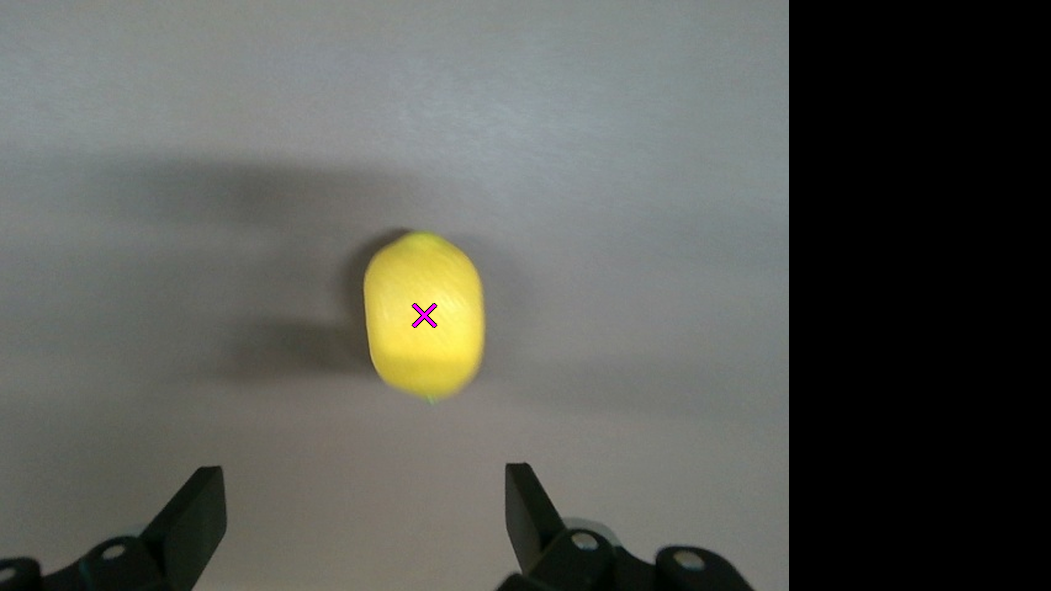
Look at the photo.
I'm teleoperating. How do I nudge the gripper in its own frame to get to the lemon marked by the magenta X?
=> Right 23 mm / up 47 mm / forward 47 mm
